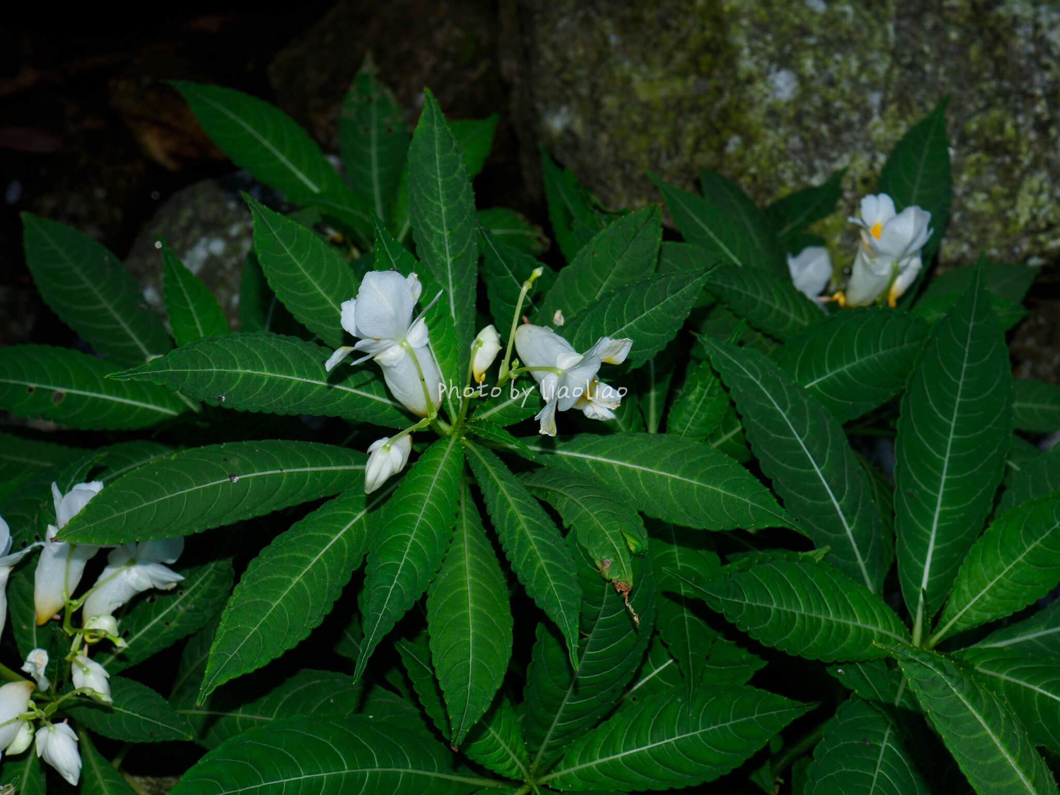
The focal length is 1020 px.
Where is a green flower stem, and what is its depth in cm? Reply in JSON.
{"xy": [515, 325], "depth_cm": 38.8}
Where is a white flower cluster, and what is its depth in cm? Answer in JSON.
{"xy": [424, 371], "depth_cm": 38.7}
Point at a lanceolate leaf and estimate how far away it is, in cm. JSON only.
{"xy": [948, 452], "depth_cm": 43.4}
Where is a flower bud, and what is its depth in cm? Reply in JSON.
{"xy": [59, 749], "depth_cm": 39.7}
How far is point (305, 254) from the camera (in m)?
0.408
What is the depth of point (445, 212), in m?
0.426
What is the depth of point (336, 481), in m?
0.407
